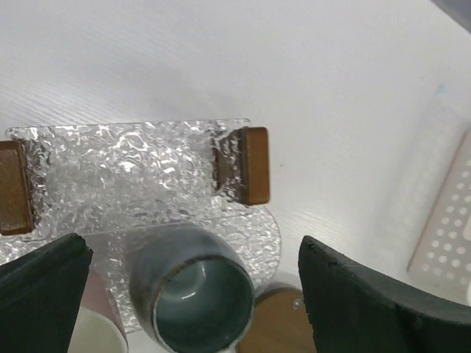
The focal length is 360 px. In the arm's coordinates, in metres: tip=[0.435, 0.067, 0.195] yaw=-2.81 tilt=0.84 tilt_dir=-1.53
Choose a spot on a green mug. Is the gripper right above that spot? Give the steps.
Green mug: at (203, 300)
Spot straight below the gripper: (139, 202)
Error right in the picture ~ 0.051 m
Error up in the picture ~ -0.087 m
Picture right, in the arm's axes = (cos(yaw), sin(yaw)) = (cos(-2.81), sin(-2.81)) = (-0.946, -0.326)
Picture up, in the arm's axes = (-sin(yaw), cos(yaw)) = (0.326, -0.946)
Move = error right * picture right + error up * picture up = 0.051 * (-0.946, -0.326) + (-0.087) * (0.326, -0.946) = (-0.077, 0.066) m
Target = tip + move = (0.435, 0.067) + (-0.077, 0.066) = (0.358, 0.133) m
Length of the move = sqrt((-0.077)**2 + 0.066**2) = 0.101 m
Lined up (within 0.02 m)? 0.101 >= 0.02, so no
